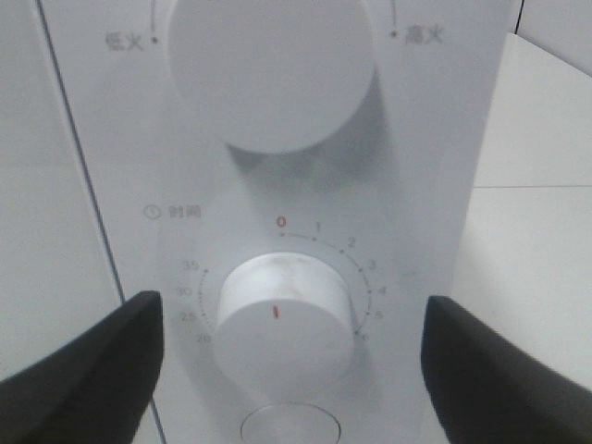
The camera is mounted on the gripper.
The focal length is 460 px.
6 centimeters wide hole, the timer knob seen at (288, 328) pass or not yes
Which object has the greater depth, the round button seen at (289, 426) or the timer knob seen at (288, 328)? the round button
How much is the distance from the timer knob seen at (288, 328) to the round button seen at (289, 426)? 2.6 inches
